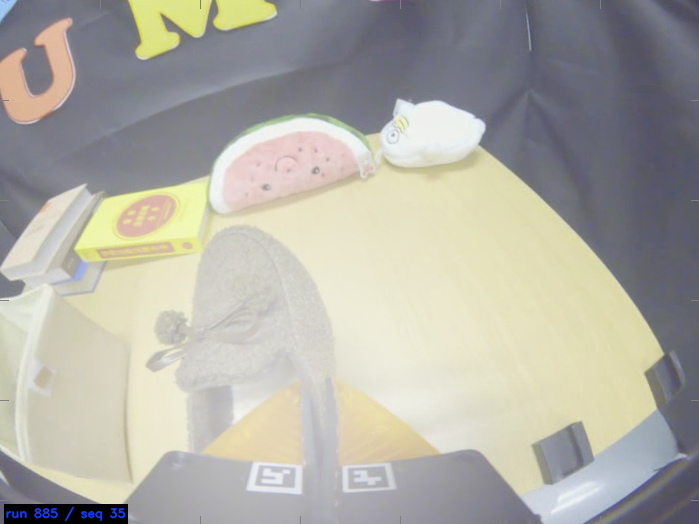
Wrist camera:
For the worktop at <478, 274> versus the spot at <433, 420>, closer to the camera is the spot at <433, 420>.
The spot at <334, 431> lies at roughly 9.9 centimeters from the camera.
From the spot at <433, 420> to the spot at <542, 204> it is 44.2 centimeters.
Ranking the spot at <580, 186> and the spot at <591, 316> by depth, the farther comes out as the spot at <580, 186>.
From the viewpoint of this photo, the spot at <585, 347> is 27.9 centimeters away.
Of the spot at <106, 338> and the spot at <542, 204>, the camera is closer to the spot at <106, 338>.
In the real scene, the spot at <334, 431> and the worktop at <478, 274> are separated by 34.4 centimeters, point to point.
